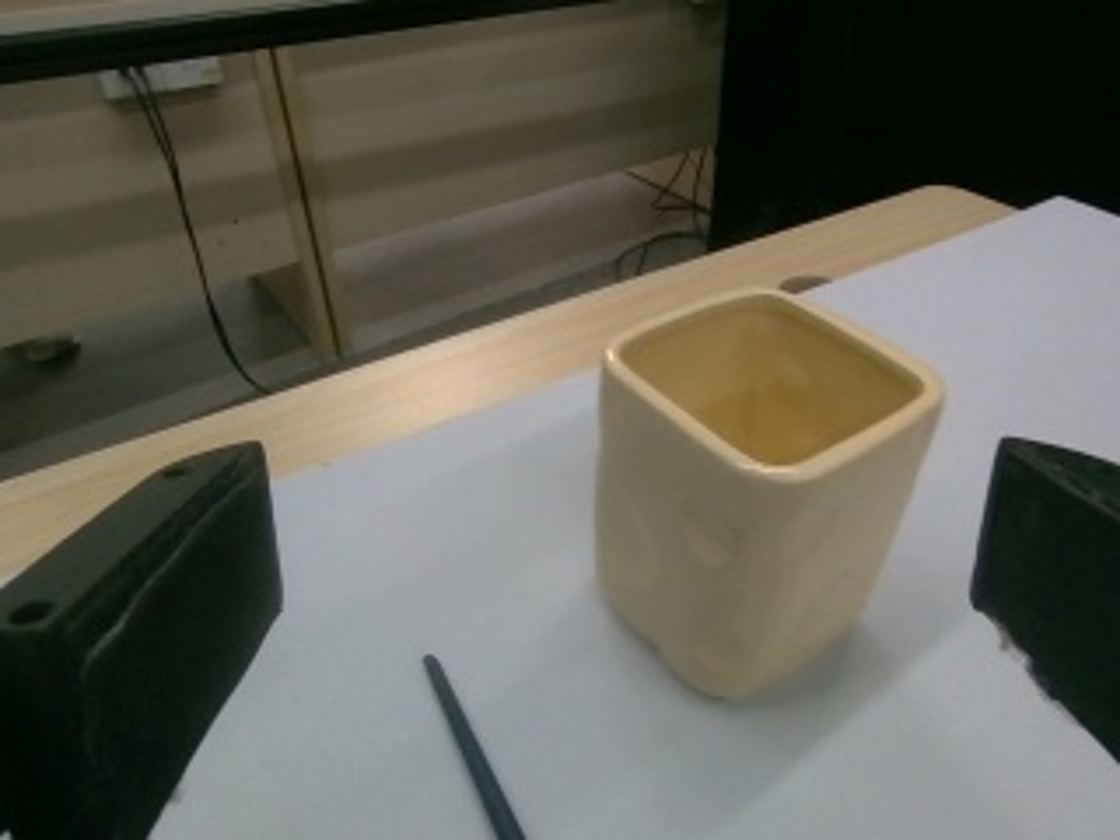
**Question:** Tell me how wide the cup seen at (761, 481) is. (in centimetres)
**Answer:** About 10.4 cm.

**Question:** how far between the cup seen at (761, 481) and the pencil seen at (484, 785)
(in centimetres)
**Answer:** About 13.3 cm.

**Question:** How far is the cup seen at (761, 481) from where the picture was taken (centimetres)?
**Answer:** About 19.4 cm.

